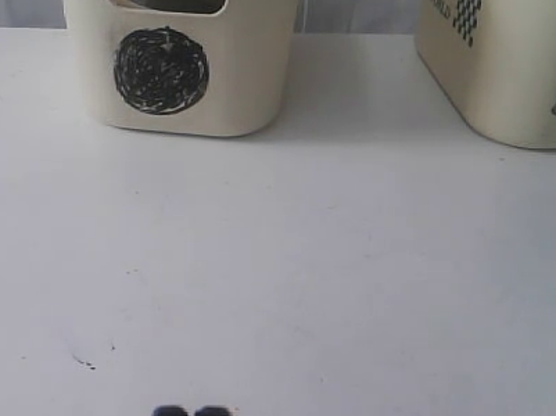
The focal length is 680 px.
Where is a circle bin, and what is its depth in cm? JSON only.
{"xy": [182, 52], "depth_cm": 45.2}
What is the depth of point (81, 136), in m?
0.508
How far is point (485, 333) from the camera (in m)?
0.352
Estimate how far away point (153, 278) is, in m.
0.380
